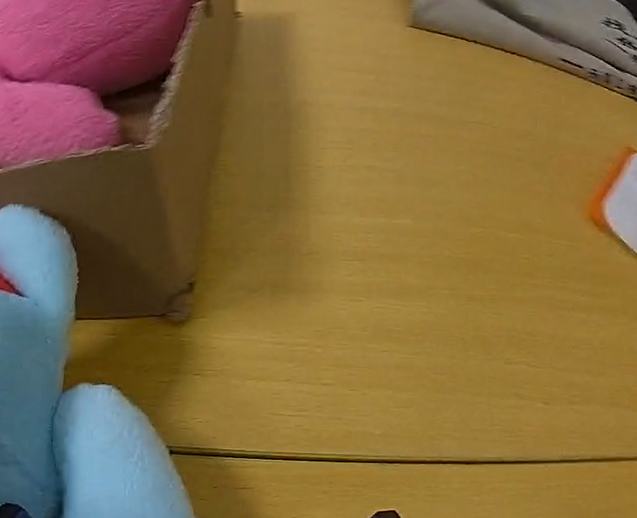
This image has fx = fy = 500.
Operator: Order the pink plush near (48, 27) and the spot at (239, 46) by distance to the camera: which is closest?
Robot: The pink plush near (48, 27).
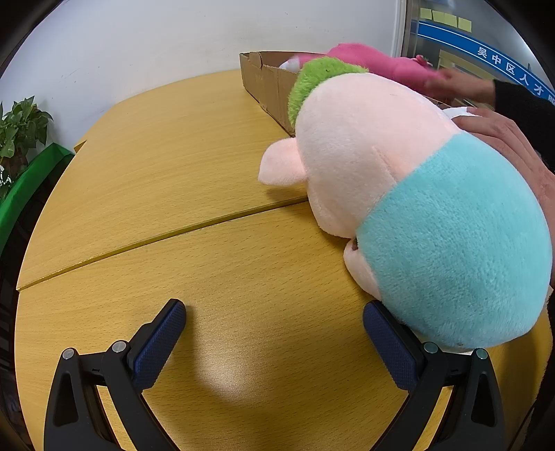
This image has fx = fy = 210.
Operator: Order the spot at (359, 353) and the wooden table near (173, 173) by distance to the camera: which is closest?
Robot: The spot at (359, 353).
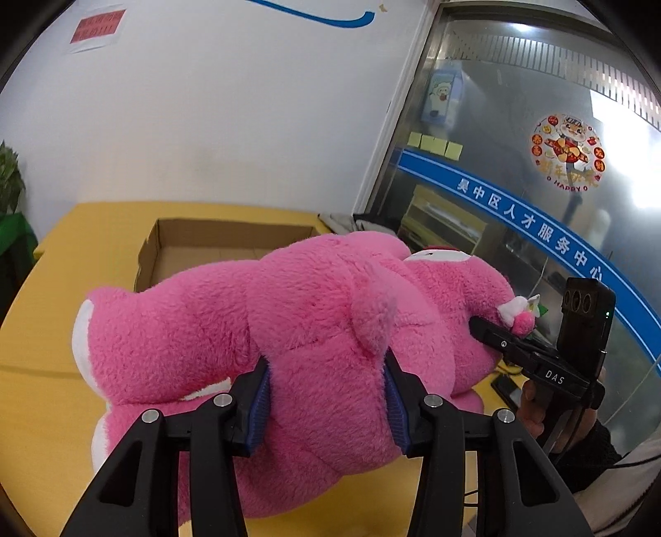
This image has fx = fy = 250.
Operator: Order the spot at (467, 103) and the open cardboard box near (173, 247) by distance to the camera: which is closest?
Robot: The open cardboard box near (173, 247).
